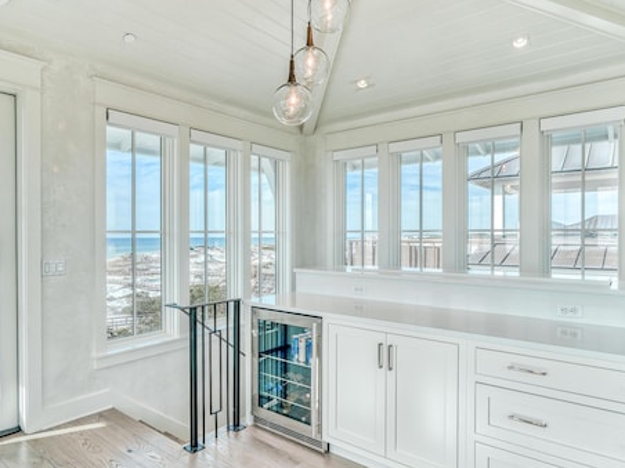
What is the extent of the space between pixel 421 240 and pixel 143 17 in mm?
3044

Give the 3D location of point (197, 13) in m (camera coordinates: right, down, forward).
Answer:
(-0.81, -1.53, 2.89)

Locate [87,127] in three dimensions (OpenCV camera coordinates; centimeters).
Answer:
(-160, -75, 287)

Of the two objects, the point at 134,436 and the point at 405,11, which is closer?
the point at 134,436

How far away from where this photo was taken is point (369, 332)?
8.00 feet

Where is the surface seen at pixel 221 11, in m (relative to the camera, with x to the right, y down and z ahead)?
(-0.65, -1.57, 2.97)

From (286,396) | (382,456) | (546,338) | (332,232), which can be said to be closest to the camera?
(546,338)

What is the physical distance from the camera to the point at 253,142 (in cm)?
427

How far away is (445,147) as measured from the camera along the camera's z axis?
13.2ft

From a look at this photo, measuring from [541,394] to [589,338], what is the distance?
352mm

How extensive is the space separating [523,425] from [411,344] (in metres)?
0.60

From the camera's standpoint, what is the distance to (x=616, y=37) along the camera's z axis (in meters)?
2.85

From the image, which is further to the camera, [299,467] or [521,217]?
[521,217]

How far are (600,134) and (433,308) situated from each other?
2.03 meters

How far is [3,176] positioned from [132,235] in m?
0.95

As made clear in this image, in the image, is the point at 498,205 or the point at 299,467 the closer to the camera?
the point at 299,467

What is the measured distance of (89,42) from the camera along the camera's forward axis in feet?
9.07

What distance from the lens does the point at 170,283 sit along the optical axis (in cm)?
347

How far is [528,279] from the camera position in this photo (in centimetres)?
251

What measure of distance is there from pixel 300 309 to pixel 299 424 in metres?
0.77

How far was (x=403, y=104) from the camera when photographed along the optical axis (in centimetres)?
420

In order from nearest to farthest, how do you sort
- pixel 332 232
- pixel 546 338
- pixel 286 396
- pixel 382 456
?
pixel 546 338
pixel 382 456
pixel 286 396
pixel 332 232

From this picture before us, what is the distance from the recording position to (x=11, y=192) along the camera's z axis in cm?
256
